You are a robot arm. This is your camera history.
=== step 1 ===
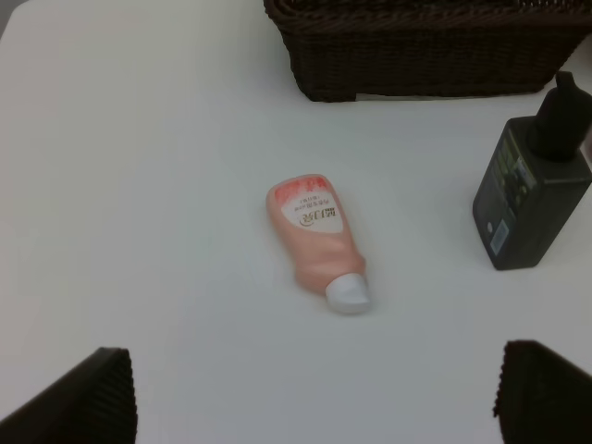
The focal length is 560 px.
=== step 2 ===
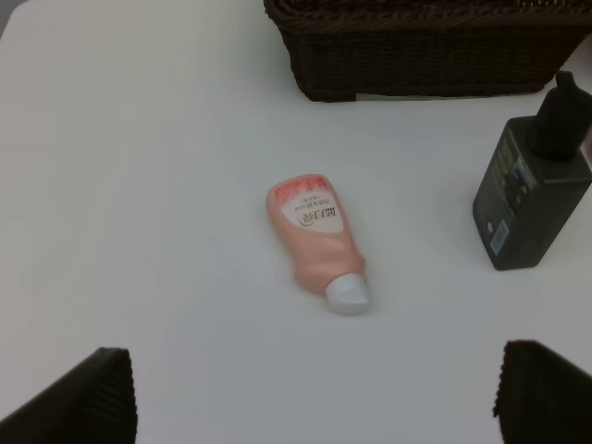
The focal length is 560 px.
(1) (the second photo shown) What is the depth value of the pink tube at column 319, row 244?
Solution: Its depth is about 39.8 centimeters.
